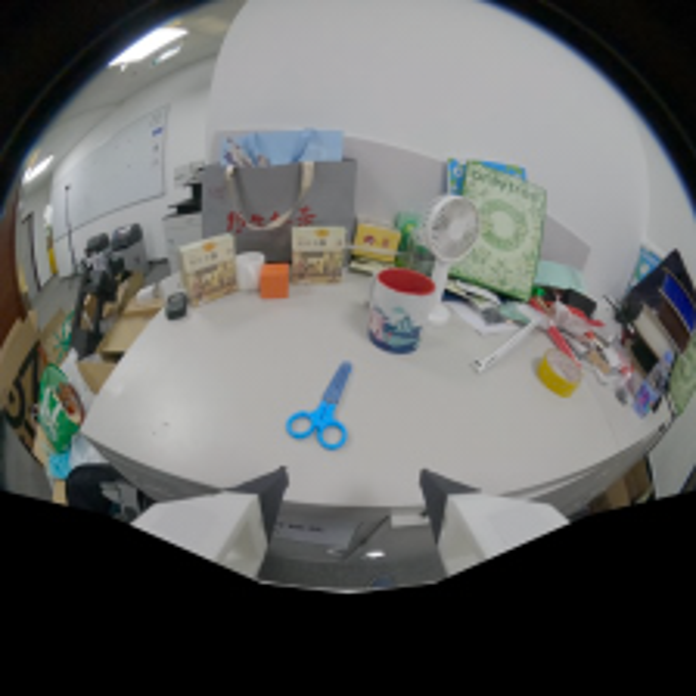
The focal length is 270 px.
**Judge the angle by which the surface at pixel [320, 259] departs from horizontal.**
Roughly 89 degrees

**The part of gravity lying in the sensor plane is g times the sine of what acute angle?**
Roughly 51 degrees

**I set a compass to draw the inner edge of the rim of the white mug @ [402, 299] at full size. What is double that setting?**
Roughly 0.08m

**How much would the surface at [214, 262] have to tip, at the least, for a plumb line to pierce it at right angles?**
Roughly 89 degrees

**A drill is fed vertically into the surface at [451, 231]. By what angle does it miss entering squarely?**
Roughly 90 degrees

